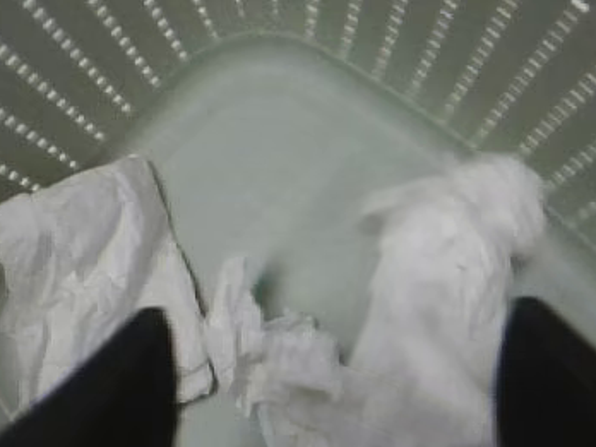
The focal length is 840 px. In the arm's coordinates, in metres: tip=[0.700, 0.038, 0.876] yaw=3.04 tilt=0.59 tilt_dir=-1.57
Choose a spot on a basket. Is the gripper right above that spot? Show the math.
Basket: pixel (262, 5)
Where the gripper would land: (356, 358)
Error right in the picture ≈ -0.022 m
Error up in the picture ≈ 0.083 m
Picture right, in the arm's axes = (cos(yaw), sin(yaw)) = (cos(3.04), sin(3.04)) = (-0.995, 0.101)
Picture up, in the arm's axes = (-sin(yaw), cos(yaw)) = (-0.101, -0.995)
Move = error right × picture right + error up × picture up = -0.022 × (-0.995, 0.101) + 0.083 × (-0.101, -0.995) = (0.014, -0.085) m
Target = tip + move = (0.700, 0.038) + (0.014, -0.085) = (0.714, -0.047) m
Length of the move = √(0.014² + (-0.085)²) = 0.086 m
Lined up (within 0.02 m)? 0.086 ≥ 0.02, so no
